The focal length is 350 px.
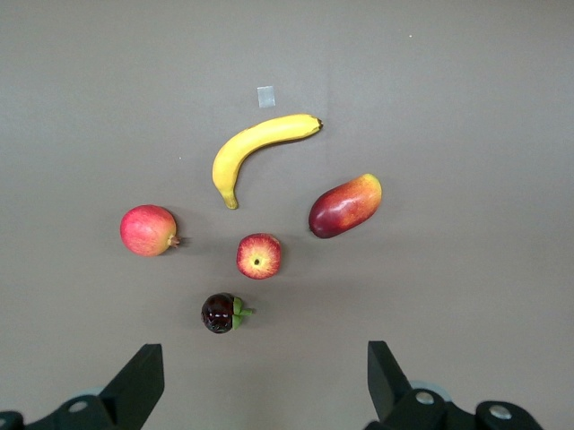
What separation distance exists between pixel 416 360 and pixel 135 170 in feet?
1.836

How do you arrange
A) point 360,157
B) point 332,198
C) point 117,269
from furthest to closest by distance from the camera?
1. point 117,269
2. point 360,157
3. point 332,198

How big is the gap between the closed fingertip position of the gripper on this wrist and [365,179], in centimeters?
38.0

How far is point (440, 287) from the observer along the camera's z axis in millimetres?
565

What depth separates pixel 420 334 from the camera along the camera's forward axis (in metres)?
0.579

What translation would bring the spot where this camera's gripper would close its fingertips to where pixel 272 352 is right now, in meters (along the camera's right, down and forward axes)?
(-0.020, 0.166, 0.428)

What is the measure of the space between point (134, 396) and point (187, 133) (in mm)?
470

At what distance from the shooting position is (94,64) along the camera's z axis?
20.60 inches

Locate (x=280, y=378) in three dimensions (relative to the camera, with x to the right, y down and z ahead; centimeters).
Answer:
(-1.7, 27.7, 60.0)

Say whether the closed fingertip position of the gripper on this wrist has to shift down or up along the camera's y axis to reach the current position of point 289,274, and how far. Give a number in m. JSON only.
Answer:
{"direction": "down", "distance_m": 0.029}

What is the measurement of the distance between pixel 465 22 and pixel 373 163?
0.784ft

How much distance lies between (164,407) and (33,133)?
0.509 metres

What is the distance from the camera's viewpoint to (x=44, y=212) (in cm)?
56.3

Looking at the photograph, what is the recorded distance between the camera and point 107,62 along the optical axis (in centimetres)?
52.2

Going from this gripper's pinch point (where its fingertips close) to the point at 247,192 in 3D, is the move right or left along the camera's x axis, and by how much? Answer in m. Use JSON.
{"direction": "left", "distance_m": 0.056}

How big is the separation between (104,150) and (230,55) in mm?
246

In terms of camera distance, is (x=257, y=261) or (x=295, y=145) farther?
(x=295, y=145)

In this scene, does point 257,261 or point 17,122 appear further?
point 17,122

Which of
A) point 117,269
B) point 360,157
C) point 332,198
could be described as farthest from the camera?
point 117,269

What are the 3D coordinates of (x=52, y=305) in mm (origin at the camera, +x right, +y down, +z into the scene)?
(-406, 147, 589)

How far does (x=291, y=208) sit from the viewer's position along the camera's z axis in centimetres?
55.2

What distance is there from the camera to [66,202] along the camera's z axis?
1.832ft

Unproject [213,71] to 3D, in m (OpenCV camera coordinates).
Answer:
(-0.116, -0.223, 0.521)

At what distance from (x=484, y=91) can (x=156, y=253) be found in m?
0.545

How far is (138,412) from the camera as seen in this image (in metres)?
0.126

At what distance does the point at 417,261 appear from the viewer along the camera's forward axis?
0.559 meters

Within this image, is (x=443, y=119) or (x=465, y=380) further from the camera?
(x=465, y=380)
